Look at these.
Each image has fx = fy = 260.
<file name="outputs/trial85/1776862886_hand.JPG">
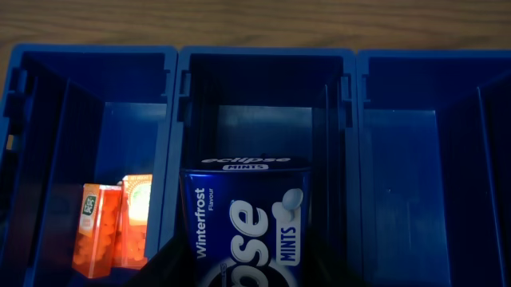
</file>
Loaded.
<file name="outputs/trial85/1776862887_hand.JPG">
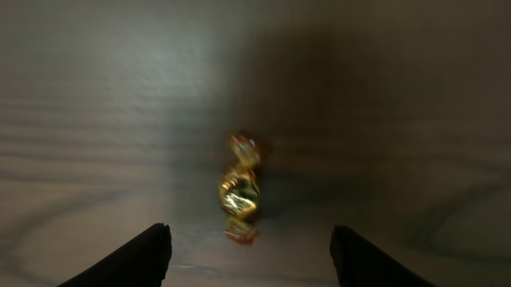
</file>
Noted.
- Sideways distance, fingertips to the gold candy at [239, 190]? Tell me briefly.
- Something like 0.8 cm left.
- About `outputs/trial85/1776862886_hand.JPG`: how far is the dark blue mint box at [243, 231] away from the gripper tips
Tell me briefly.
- About 2.5 cm.
